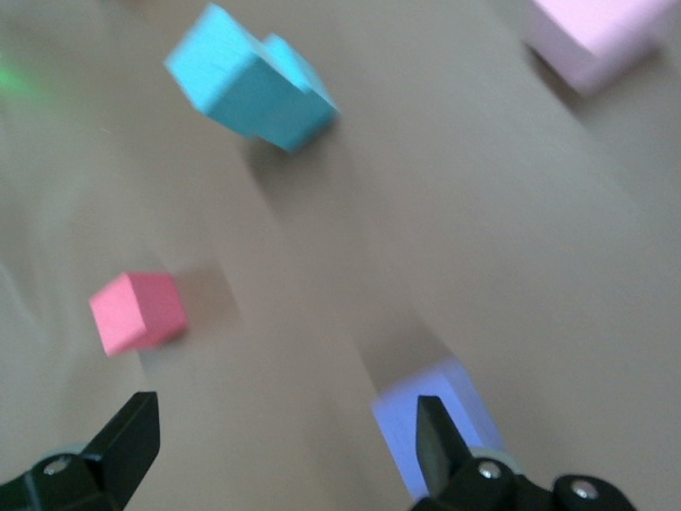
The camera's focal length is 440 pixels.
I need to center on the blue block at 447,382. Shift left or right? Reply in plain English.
The answer is right.
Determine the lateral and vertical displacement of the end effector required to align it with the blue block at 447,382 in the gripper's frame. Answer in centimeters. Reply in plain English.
It's 9.4cm to the right and 4.3cm down in the gripper's frame.
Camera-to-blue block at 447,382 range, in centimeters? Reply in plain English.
Roughly 28.3cm.
